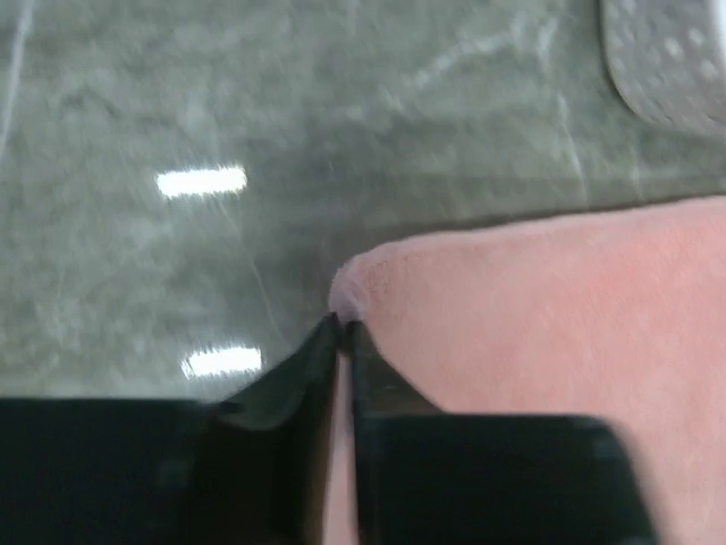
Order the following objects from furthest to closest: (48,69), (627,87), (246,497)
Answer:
(627,87), (48,69), (246,497)

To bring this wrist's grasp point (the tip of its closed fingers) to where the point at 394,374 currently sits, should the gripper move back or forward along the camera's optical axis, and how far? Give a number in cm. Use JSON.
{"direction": "back", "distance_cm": 5.3}

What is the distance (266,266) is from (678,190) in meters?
0.227

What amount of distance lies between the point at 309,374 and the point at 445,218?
145 mm

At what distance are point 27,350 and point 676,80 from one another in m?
0.301

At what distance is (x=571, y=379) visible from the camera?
0.251 m

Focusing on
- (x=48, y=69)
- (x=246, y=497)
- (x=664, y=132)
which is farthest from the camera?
(x=664, y=132)

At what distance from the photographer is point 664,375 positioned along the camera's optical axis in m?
0.262

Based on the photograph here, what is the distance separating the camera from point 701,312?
10.15 inches

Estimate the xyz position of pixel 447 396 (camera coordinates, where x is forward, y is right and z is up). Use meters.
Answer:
(0.239, 0.046, -0.065)

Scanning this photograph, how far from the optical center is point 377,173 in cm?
21.1

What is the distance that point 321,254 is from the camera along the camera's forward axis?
0.214m

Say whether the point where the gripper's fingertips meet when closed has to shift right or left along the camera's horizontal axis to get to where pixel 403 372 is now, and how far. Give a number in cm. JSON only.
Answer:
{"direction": "right", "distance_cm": 2.8}

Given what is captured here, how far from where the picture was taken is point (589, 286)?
24.1 centimetres

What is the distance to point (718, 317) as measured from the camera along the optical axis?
0.261 m

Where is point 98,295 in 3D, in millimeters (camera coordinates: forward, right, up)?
(199, -119, -9)

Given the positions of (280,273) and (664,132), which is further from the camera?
(664,132)

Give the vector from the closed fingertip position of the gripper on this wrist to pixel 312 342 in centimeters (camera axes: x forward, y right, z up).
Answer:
(-3.3, -0.7, 0.0)

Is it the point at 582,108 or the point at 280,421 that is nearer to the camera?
the point at 280,421

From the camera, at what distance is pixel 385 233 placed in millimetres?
218

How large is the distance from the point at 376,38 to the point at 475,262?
0.383ft

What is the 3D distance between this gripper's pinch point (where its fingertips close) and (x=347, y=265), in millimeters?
71

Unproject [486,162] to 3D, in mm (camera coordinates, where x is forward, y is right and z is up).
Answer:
(220, 62, 56)

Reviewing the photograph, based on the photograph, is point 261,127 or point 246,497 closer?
point 246,497

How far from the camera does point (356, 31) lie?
0.646 ft

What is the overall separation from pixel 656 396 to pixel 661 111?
0.544ft

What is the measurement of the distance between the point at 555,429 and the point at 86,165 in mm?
212
